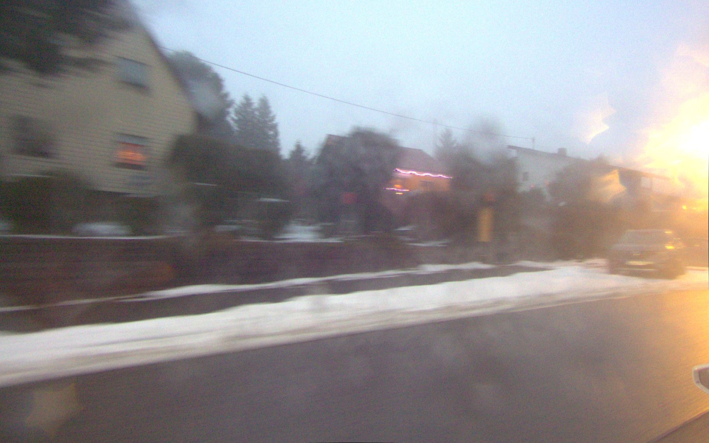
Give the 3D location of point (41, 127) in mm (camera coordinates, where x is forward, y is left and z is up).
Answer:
(14359, 12467, 3671)

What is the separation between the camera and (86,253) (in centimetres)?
603

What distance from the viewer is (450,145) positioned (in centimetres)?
1289

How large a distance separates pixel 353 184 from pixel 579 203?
46.7 feet

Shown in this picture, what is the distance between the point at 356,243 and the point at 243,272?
10.2 ft

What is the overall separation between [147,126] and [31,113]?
3.37 metres

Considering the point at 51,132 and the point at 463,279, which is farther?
the point at 51,132

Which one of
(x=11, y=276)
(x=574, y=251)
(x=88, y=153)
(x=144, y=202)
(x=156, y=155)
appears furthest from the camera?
(x=574, y=251)

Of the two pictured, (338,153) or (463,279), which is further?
(338,153)

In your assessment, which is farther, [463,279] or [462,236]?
[462,236]

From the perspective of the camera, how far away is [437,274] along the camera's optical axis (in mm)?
9277

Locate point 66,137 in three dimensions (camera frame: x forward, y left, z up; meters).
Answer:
(12.64, 10.11, 2.90)

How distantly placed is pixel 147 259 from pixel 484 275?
736 centimetres

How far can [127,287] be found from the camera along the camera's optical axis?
6.28 meters

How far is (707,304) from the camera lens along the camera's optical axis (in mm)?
7569

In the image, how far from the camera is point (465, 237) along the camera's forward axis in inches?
498

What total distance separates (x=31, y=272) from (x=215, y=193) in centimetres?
353

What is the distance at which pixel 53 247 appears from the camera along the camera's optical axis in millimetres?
5809

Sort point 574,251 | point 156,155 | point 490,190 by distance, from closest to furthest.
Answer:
1. point 490,190
2. point 156,155
3. point 574,251

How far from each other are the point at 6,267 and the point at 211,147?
8.67 metres

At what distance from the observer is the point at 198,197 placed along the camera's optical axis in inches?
316

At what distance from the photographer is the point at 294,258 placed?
843 centimetres

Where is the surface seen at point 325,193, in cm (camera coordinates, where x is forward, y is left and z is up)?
(1382, 122, 113)
